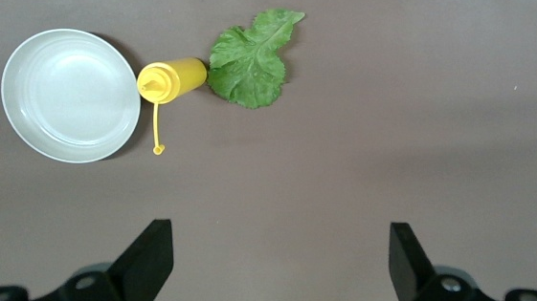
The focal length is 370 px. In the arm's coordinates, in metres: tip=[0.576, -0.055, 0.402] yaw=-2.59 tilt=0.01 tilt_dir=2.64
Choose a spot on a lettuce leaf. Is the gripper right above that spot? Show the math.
Lettuce leaf: pixel (251, 56)
Spot straight below the gripper: (297, 102)
Gap right in the image ≈ -0.064 m
Gap up in the image ≈ 0.070 m
Image right, in the arm's axes = (cos(yaw), sin(yaw)) = (cos(-2.59), sin(-2.59)) = (-0.852, -0.524)
Image up, in the arm's axes = (-sin(yaw), cos(yaw)) = (0.524, -0.852)
Move = gap right · image right + gap up · image up = -0.064 · (-0.852, -0.524) + 0.070 · (0.524, -0.852) = (0.091, -0.026) m
Goal = tip + move = (0.576, -0.055) + (0.091, -0.026) = (0.667, -0.081) m
Distance to move = √(0.091² + (-0.026)²) = 0.095 m
Lined up (within 0.02 m)? 0.095 ≥ 0.02, so no
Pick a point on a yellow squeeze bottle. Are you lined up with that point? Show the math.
Yellow squeeze bottle: pixel (172, 80)
Spot straight below the gripper: (297, 102)
Gap right in the image ≈ -0.136 m
Gap up in the image ≈ 0.047 m
Image right, in the arm's axes = (cos(yaw), sin(yaw)) = (cos(-2.59), sin(-2.59)) = (-0.852, -0.524)
Image up, in the arm's axes = (-sin(yaw), cos(yaw)) = (0.524, -0.852)
Move = gap right · image right + gap up · image up = -0.136 · (-0.852, -0.524) + 0.047 · (0.524, -0.852) = (0.141, 0.031) m
Goal = tip + move = (0.576, -0.055) + (0.141, 0.031) = (0.717, -0.024) m
Distance to move = √(0.141² + 0.031²) = 0.144 m
Lined up (within 0.02 m)? 0.144 ≥ 0.02, so no
